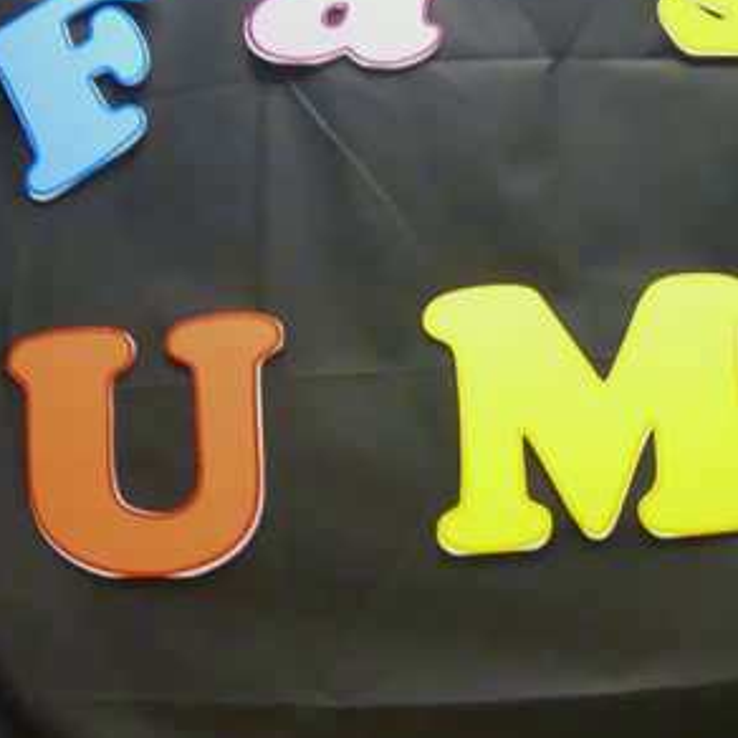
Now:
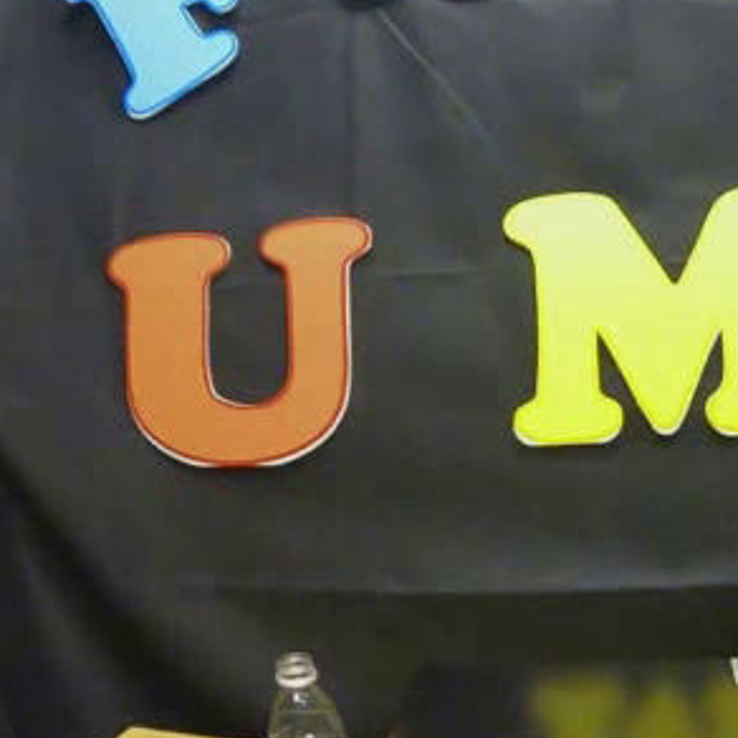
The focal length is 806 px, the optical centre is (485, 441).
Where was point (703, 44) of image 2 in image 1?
[632, 120]
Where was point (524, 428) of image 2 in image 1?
[448, 536]
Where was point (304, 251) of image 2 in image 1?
[212, 349]
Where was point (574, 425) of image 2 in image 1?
[501, 532]
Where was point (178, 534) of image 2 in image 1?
[89, 647]
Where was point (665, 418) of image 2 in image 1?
[596, 522]
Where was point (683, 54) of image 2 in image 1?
[611, 131]
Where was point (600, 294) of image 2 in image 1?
[525, 393]
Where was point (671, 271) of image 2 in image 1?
[598, 367]
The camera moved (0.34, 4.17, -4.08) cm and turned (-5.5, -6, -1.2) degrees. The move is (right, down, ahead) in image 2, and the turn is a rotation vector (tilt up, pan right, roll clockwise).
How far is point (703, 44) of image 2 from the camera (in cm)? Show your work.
Same point in image 1: (632, 120)
Lens distortion: too large to triangulate
Depth by eye ≈ 75.8 cm
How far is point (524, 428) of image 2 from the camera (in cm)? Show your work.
Same point in image 1: (448, 536)
Lens distortion: too large to triangulate
Depth by eye ≈ 79.8 cm
